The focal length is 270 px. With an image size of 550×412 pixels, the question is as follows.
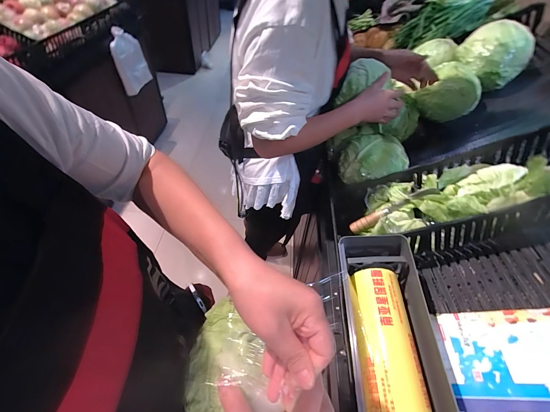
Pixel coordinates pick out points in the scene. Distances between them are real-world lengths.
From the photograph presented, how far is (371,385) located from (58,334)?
15.28 inches

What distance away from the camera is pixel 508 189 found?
0.516 m

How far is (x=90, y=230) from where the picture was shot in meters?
0.220

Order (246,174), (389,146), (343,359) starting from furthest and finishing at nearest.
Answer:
1. (246,174)
2. (389,146)
3. (343,359)

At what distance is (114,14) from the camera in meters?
1.872

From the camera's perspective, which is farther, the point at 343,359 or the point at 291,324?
the point at 343,359

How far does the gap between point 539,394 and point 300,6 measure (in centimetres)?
68.9

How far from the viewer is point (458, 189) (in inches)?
24.39

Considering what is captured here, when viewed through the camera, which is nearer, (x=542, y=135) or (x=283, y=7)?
(x=283, y=7)

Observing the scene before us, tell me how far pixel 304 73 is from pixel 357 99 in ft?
0.528

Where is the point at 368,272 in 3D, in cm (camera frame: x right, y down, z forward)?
(16.9, 12.1, 48.7)

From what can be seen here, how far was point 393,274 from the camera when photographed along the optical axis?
486 millimetres

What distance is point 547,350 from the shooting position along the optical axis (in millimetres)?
409

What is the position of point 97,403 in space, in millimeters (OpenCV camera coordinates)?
(-118, 131, 178)

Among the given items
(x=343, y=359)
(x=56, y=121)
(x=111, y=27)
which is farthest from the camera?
(x=111, y=27)

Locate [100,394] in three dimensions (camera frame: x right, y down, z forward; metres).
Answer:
(-0.118, 0.128, 0.181)

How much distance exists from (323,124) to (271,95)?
14.9 centimetres

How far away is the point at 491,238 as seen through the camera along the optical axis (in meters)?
0.547

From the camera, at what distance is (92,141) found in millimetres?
264

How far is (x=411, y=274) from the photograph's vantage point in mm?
533

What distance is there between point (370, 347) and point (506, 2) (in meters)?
1.201

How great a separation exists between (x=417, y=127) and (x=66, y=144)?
84.2 cm

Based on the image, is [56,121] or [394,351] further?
[394,351]
